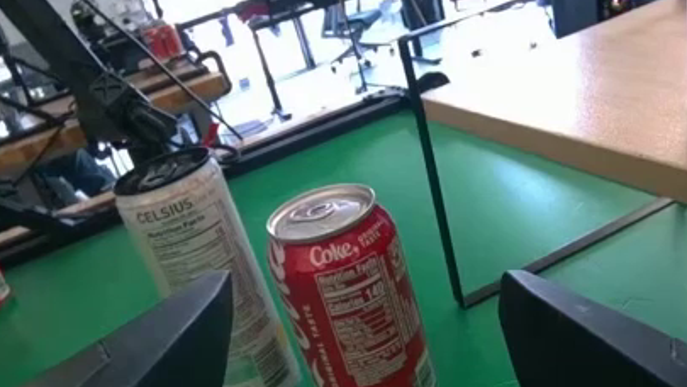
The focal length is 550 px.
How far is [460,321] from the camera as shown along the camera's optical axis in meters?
0.361

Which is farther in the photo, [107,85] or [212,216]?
[107,85]

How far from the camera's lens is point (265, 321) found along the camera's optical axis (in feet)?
1.029

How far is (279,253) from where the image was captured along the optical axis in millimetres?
264

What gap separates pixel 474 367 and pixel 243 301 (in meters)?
0.139

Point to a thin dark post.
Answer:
(433, 173)

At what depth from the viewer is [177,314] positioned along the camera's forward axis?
0.084 m

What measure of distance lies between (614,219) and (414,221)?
165 millimetres

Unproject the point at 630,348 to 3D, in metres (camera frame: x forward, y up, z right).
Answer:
(0.072, -0.020, 0.038)

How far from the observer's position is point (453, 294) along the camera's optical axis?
389 millimetres

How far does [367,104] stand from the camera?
84.4cm

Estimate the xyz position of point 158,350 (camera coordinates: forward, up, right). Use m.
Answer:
(0.071, -0.021, -0.024)

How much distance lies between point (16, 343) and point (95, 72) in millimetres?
293

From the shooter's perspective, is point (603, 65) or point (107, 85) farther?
point (107, 85)

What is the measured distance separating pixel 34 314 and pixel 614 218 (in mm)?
554

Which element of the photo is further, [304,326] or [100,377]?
[304,326]

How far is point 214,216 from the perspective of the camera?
0.279m

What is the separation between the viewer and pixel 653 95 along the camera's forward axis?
21.5 cm
